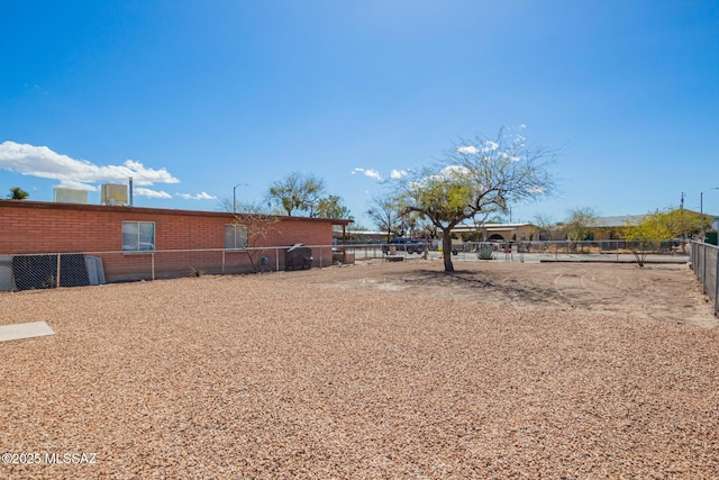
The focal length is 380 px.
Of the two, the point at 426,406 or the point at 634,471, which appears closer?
the point at 634,471

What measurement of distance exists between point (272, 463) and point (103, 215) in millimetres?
14913

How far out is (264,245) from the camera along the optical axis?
19.7 meters

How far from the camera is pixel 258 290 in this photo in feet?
38.3

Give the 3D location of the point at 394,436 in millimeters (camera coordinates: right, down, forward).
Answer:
(285, 1585, 3068)

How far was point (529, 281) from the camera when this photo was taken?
13.9m

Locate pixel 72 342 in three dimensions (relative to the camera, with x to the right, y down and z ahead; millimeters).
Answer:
(-4366, 1555, 5789)

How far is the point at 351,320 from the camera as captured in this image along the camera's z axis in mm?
7371

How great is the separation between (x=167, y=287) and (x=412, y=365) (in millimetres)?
10203

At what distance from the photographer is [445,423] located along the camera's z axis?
3297 millimetres

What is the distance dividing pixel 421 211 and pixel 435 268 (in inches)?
125

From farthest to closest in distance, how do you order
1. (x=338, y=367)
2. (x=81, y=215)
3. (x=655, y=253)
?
(x=655, y=253) > (x=81, y=215) > (x=338, y=367)

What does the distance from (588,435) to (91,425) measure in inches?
162

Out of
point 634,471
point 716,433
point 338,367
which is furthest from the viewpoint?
point 338,367

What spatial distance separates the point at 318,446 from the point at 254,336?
3.57 meters

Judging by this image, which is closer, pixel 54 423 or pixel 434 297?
pixel 54 423

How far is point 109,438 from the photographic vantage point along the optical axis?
9.85 feet

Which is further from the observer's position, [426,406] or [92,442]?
[426,406]

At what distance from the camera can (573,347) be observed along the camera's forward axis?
18.1ft

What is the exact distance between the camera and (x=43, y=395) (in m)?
3.82

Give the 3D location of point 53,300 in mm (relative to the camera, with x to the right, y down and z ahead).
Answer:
(-7742, 1534, 9625)

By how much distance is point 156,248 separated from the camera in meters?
15.6

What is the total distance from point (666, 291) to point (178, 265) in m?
17.4
